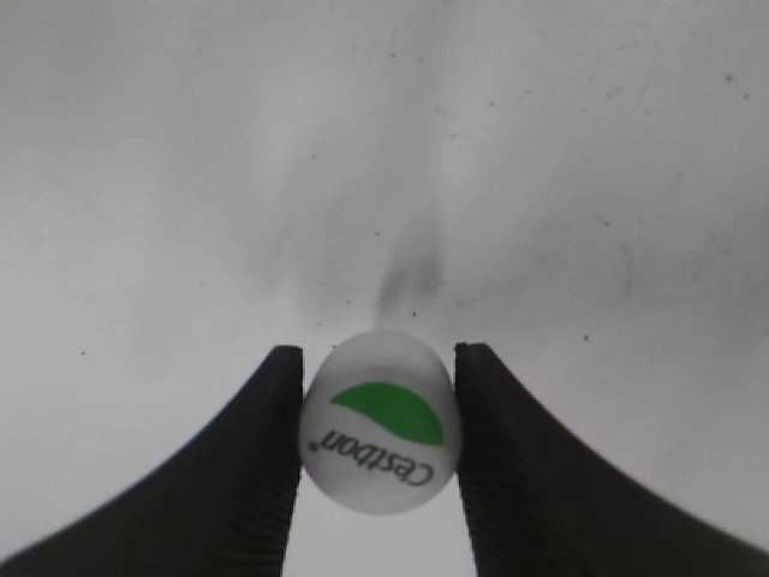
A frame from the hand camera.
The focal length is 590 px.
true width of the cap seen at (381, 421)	28 millimetres.
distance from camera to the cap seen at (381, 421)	101 millimetres.
